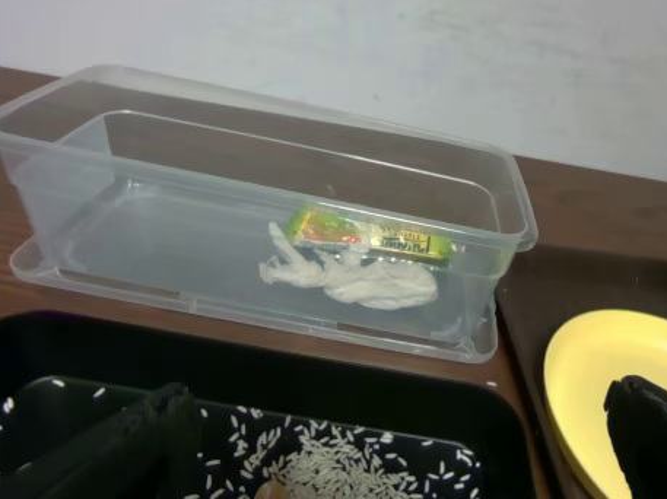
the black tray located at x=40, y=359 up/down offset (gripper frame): Down 0.089 metres.
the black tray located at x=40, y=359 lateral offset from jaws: Left 0.183 metres.
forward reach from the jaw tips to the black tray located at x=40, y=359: 0.116 metres.
